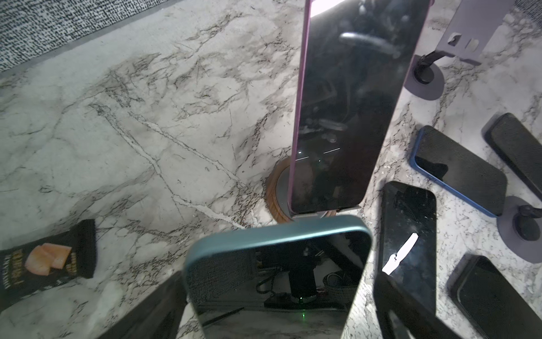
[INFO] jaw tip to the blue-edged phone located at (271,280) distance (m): 0.03
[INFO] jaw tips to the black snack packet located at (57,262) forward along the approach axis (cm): 5
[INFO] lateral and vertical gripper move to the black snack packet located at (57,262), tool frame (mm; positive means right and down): [-196, 54]
